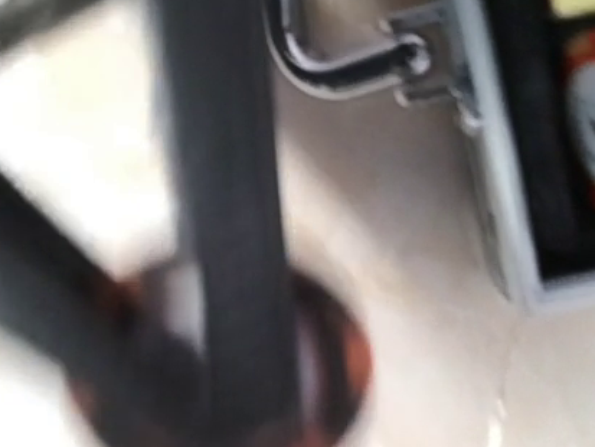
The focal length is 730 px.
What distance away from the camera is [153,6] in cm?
6.4

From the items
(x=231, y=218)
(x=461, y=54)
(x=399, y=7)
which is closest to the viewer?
(x=231, y=218)

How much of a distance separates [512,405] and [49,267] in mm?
137

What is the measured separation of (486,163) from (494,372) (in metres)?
0.059

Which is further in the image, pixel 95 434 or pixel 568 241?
pixel 568 241

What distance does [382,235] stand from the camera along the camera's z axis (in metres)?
0.176

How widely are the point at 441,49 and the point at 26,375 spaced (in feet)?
0.432

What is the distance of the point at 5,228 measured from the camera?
0.242 ft

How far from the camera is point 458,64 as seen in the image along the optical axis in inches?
5.56

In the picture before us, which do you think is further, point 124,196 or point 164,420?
point 124,196

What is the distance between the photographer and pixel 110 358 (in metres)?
0.079

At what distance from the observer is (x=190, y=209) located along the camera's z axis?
73 mm

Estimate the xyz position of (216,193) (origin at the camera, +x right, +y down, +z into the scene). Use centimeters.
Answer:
(-0.8, -0.3, 7.3)

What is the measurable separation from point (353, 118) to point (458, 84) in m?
0.037

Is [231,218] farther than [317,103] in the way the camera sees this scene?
No

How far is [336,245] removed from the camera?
0.580 feet

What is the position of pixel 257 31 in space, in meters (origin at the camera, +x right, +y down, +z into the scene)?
(-0.004, -0.018, 0.068)

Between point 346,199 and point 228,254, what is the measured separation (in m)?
0.102

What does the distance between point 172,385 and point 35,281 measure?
0.020 m

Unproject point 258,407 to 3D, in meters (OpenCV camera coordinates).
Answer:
(-0.004, 0.021, 0.084)

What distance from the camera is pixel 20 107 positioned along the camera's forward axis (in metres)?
0.178

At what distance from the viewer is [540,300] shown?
0.143m

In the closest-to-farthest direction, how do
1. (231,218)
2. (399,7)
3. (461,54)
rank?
(231,218), (461,54), (399,7)
